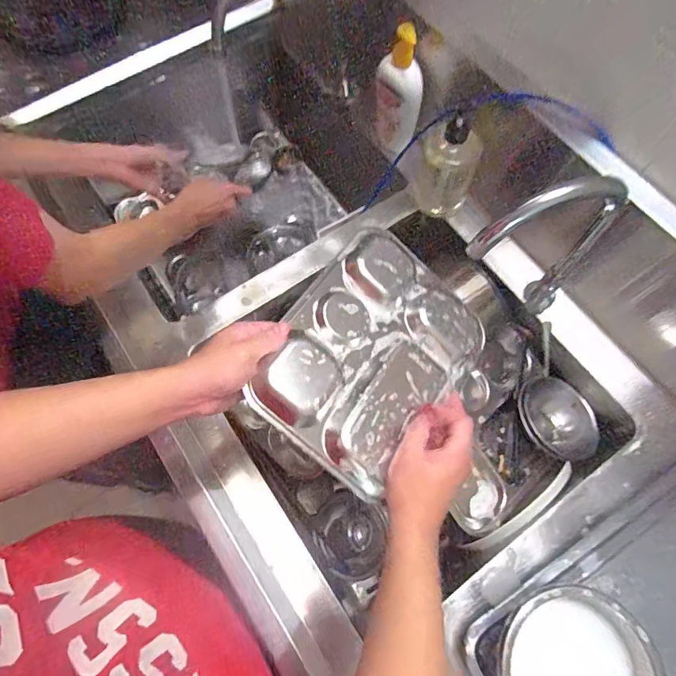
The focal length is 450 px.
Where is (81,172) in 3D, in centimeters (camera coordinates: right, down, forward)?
(-40.5, -26.0, 71.0)

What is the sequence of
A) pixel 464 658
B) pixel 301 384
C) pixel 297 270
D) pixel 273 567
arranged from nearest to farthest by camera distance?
pixel 301 384
pixel 464 658
pixel 273 567
pixel 297 270

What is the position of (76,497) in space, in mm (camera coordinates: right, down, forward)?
(-346, 211, 596)

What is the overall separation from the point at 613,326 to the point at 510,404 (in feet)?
0.972

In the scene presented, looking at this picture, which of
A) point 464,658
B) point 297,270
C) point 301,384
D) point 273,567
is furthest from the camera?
point 297,270

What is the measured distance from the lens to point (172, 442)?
66.4cm

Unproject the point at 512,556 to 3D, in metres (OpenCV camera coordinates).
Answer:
(0.237, 0.296, 0.611)

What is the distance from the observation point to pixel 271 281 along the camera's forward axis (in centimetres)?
74.3

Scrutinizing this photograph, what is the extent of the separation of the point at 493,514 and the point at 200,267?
2.573 ft

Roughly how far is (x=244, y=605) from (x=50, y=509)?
0.912 feet

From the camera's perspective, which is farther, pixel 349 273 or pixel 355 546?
pixel 355 546

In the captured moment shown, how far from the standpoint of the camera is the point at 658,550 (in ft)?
1.983

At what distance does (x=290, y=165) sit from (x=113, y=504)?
0.784m

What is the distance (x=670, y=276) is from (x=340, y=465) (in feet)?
2.240

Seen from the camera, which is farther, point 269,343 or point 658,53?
point 658,53

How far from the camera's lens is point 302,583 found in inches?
24.33

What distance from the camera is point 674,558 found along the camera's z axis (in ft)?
1.979

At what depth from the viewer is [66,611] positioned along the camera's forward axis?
27.9 cm

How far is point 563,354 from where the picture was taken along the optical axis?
726mm

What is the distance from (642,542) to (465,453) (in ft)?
1.116

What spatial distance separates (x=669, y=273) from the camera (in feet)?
2.529

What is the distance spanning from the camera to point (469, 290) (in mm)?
808

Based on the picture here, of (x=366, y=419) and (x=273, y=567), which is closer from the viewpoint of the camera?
(x=366, y=419)
